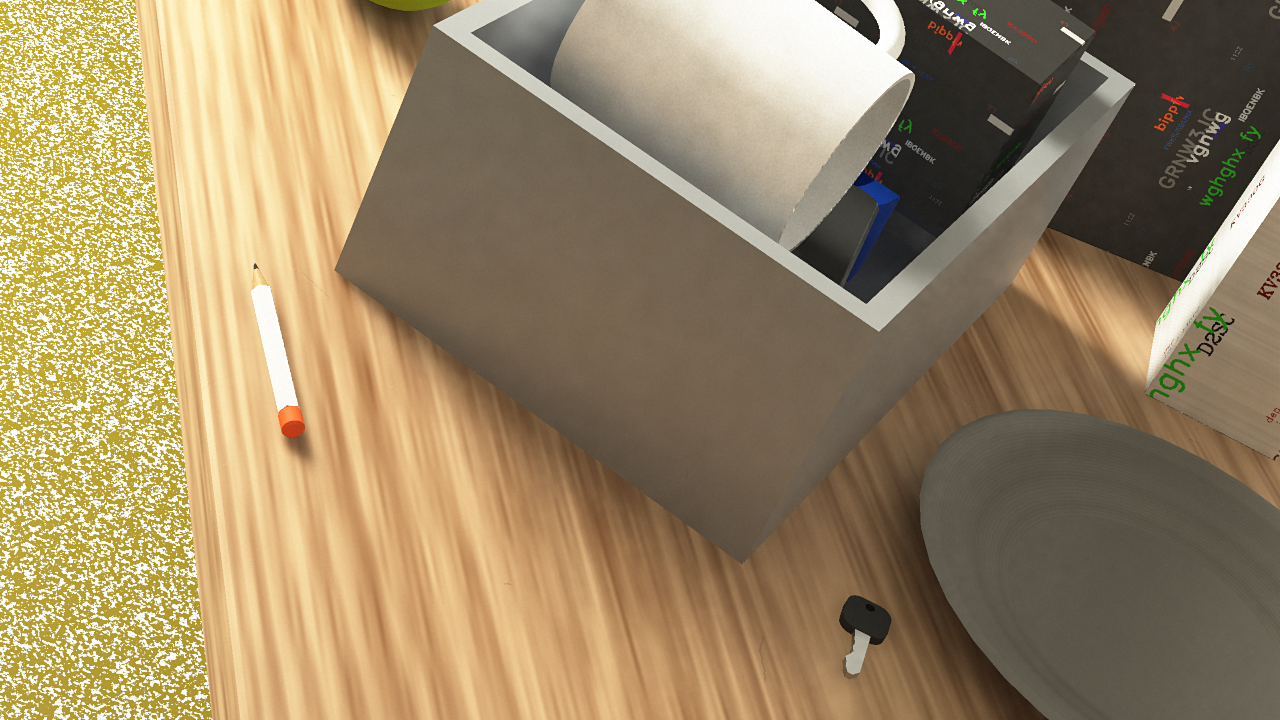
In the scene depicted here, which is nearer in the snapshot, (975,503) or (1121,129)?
(975,503)

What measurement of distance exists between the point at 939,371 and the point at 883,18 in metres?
0.182

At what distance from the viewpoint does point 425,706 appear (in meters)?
0.788

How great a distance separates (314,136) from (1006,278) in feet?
1.080

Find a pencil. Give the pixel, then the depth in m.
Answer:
(276,357), 0.880 m

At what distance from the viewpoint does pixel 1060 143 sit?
1004mm

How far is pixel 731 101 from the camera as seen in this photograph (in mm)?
886

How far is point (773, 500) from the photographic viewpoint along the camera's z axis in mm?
889

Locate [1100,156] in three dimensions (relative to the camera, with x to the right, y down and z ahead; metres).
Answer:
(0.227, -0.100, 1.175)

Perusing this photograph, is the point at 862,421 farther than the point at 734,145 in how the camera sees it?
Yes

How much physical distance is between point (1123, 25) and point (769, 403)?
0.362m

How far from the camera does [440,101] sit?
890mm

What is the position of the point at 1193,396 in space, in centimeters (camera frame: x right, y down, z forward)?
(25.7, 1.7, 111.0)

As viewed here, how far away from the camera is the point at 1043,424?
102.7cm

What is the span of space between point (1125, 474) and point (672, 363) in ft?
0.827

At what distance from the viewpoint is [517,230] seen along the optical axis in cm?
89.6

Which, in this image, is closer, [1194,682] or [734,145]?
[734,145]

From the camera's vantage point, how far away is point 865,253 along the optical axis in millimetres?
1077
